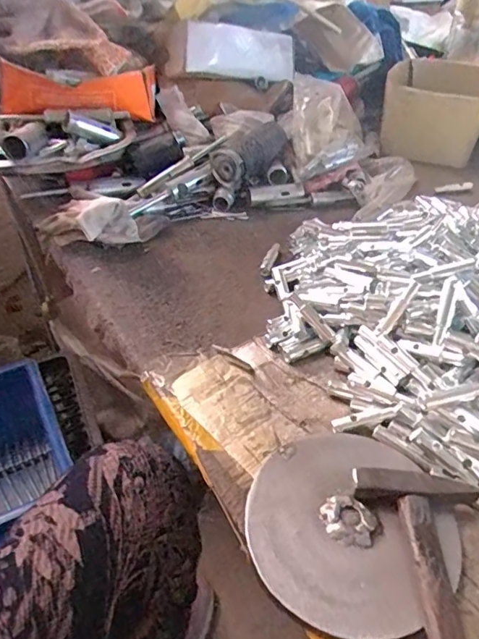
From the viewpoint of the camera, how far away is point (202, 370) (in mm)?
418

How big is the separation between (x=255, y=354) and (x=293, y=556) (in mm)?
176

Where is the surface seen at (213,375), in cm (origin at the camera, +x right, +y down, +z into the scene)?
(-2.0, 4.5, 41.2)

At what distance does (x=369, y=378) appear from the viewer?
1.282 feet

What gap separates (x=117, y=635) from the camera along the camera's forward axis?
420 mm

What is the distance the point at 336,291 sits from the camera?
0.46m

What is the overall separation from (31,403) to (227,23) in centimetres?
59.4

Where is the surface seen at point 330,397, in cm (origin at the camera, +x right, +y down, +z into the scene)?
(7.2, 6.2, 40.4)

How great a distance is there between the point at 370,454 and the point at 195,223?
0.36m

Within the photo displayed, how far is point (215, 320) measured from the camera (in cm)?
47.3

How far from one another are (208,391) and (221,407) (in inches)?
0.79

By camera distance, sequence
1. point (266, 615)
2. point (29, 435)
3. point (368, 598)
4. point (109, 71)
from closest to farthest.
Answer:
point (368, 598)
point (109, 71)
point (29, 435)
point (266, 615)

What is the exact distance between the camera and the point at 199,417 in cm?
38.0

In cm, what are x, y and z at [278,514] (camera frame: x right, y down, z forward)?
(2.4, 11.9, 31.4)

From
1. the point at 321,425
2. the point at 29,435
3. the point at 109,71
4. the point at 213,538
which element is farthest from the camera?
the point at 213,538

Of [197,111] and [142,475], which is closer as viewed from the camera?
[142,475]

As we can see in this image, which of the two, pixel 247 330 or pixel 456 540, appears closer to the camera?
pixel 456 540

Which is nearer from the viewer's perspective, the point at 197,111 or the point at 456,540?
the point at 456,540

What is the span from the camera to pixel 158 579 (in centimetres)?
44.6

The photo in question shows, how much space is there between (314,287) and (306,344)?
6.0cm

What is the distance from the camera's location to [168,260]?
0.54 metres

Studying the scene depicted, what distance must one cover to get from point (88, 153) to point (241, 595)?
0.71 metres

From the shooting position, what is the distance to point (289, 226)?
0.60m
